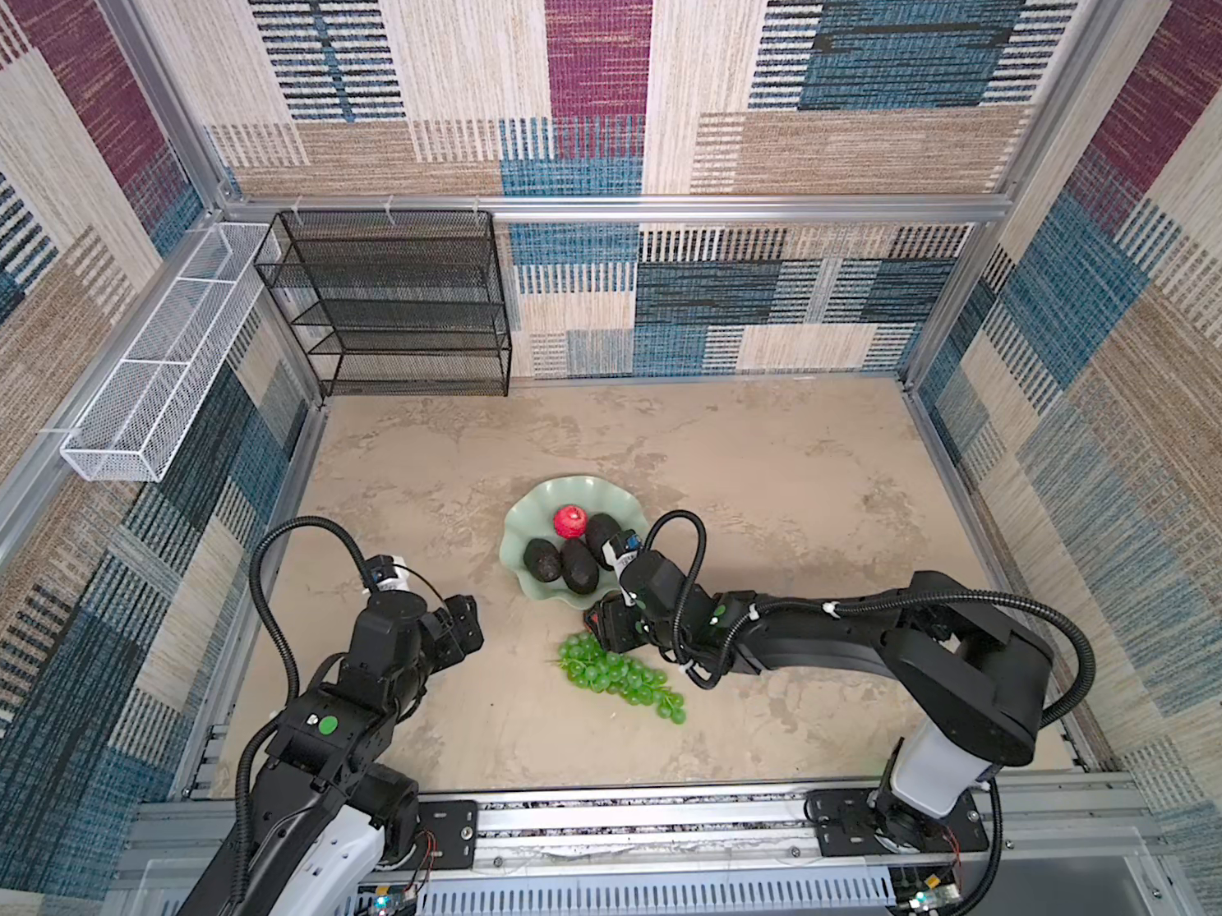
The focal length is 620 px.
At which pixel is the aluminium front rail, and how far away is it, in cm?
(730, 852), 73.9 cm
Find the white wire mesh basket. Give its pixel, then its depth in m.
(130, 430), 0.714 m
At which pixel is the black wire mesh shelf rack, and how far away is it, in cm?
(380, 302), 112.7 cm
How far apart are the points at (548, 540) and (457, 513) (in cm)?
18.4
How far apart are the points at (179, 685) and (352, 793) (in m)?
0.473
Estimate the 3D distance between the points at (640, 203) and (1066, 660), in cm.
92.1
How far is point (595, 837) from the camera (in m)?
0.758
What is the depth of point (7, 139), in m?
0.614
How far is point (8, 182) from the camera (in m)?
0.614
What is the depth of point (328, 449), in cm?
113.8
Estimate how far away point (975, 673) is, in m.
0.466
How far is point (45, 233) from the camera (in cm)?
65.7
